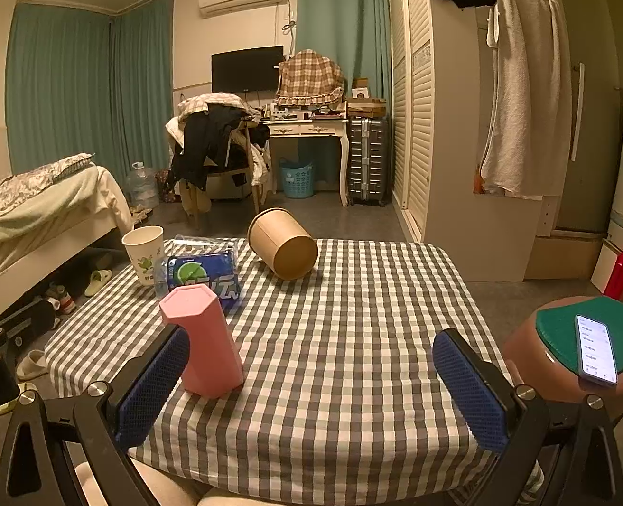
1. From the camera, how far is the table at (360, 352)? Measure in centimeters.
About 28.7 cm
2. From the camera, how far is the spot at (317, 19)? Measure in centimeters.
About 202.0 cm
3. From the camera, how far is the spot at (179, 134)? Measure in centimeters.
About 154.8 cm
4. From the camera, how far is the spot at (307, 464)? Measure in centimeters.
About 19.5 cm
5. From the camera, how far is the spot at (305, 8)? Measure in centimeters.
About 197.6 cm
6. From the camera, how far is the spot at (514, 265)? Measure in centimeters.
About 118.5 cm
